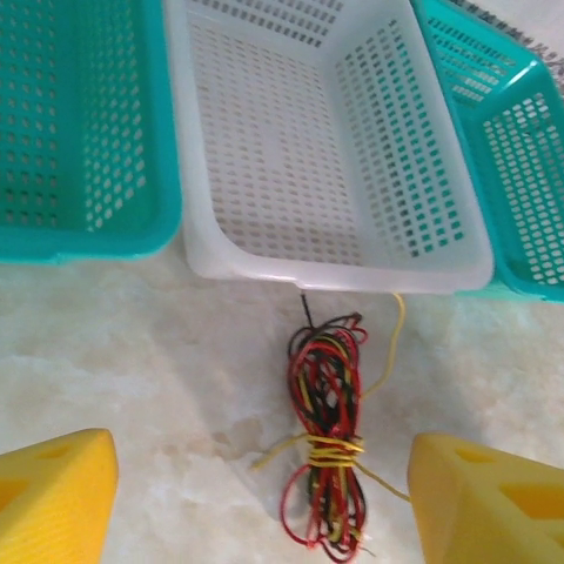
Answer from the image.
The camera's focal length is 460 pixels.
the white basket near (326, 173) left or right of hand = right
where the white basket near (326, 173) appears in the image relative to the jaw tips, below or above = above
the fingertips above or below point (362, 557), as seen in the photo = above
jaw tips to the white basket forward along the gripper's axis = 0.394 m
